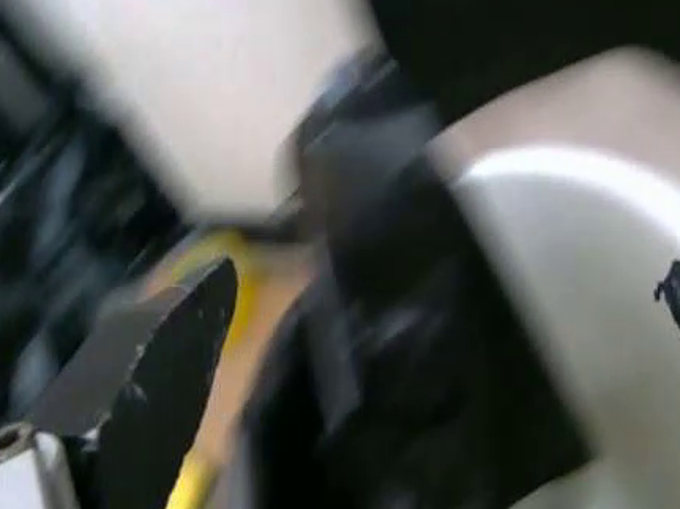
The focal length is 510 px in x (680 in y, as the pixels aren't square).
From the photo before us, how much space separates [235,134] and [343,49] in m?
0.217

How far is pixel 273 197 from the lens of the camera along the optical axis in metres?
0.720

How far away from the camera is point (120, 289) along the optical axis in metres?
0.916

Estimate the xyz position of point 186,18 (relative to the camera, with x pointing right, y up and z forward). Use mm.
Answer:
(-162, 189, 567)

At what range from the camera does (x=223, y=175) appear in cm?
74.1

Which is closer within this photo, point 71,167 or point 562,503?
point 562,503

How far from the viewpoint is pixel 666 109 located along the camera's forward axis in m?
0.381

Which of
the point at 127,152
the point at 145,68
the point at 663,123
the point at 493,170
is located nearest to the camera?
the point at 493,170

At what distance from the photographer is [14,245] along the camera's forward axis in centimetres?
100.4

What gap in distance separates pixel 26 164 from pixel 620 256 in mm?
1078

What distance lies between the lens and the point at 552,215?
29.5 cm

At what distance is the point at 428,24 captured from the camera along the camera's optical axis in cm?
37.1

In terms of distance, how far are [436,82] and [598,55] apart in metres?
0.124

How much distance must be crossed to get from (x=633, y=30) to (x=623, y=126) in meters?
0.088

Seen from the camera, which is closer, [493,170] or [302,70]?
[493,170]

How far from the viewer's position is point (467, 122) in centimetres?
48.2

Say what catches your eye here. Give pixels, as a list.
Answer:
- bag [384,404]
- bin [605,341]

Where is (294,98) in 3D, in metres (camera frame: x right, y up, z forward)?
(-0.049, 0.129, 0.571)
